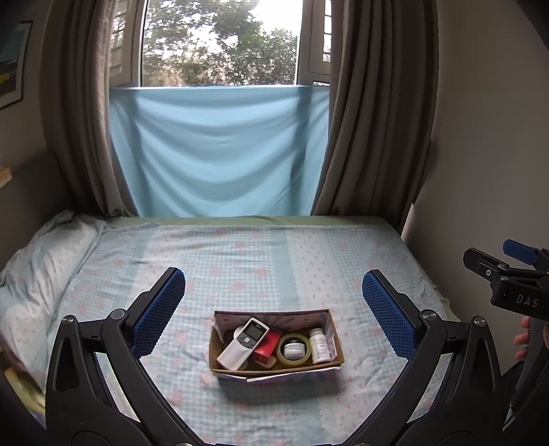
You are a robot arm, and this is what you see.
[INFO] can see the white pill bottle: yes
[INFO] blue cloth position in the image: (219, 151)
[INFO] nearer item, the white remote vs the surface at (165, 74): the white remote
